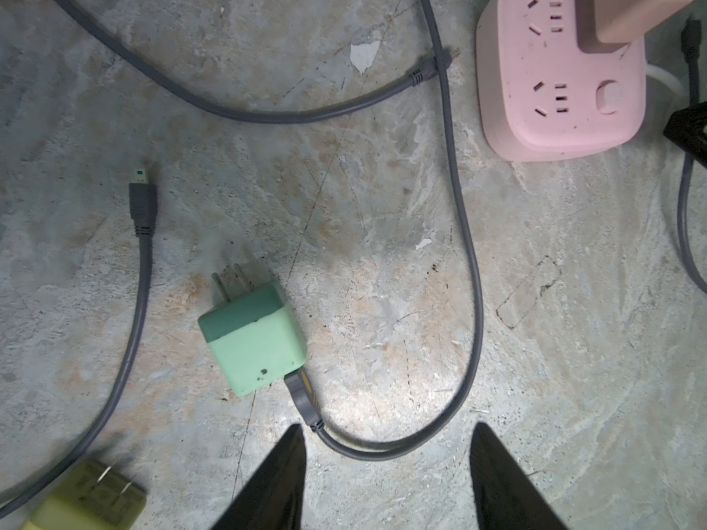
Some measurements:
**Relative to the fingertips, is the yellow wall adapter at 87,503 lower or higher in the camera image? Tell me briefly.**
The yellow wall adapter at 87,503 is lower in the camera image.

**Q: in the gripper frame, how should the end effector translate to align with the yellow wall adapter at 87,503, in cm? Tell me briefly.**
15.0 cm to the left and 8.5 cm down.

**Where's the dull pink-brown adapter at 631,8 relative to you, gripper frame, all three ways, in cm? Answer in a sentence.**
That's 11.7 cm to the right, 12.1 cm up and 12.1 cm forward.

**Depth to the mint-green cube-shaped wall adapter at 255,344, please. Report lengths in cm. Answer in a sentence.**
That's 16.0 cm.

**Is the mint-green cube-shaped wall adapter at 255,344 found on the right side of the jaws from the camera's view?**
nope

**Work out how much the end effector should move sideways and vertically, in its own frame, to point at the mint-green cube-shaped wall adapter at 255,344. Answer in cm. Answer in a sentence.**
To line the gripper up with the mint-green cube-shaped wall adapter at 255,344 in its own frame, it should move 6.8 cm to the left and 2.2 cm down.

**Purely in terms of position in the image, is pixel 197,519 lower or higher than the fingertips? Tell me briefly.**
Pixel 197,519 is lower in the image.

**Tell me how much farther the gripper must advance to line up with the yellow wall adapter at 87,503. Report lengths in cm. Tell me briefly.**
2.5 cm in the pointing direction.

